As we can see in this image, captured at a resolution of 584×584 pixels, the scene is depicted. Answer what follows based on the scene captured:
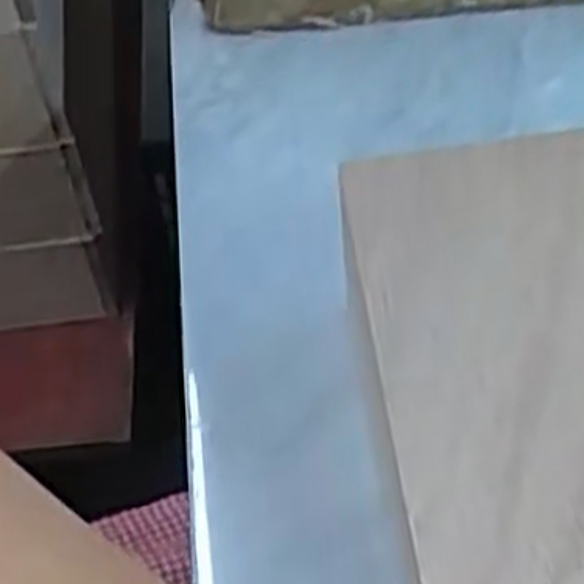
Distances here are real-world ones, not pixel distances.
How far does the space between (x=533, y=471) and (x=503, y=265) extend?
6.8cm

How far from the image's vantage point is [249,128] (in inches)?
20.98

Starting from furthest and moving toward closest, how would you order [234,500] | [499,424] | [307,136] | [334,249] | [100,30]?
1. [100,30]
2. [307,136]
3. [334,249]
4. [234,500]
5. [499,424]

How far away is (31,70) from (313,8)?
0.16 m

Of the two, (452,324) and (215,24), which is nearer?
(452,324)

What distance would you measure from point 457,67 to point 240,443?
0.677 ft

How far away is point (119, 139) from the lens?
1.16 metres

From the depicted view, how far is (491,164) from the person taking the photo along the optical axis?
382mm

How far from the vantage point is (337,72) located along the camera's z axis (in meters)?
0.53

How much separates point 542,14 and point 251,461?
255 mm

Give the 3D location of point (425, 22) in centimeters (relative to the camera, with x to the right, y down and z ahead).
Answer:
(6.1, -12.2, 54.2)

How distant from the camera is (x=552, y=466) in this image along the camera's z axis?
32.3cm

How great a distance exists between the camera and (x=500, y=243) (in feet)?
1.20

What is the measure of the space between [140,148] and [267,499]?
2.550 ft

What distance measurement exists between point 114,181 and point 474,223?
848mm

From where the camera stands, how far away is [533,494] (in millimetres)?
317

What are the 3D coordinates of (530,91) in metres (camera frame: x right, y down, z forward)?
(0.105, -0.088, 0.523)

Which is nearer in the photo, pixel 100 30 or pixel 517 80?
pixel 517 80

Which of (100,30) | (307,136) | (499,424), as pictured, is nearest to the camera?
(499,424)

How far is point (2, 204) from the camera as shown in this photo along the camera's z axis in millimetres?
673

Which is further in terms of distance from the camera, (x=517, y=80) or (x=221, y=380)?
(x=517, y=80)

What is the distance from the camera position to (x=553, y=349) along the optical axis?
0.34m

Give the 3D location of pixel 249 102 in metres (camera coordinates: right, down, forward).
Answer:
(-0.019, -0.086, 0.541)
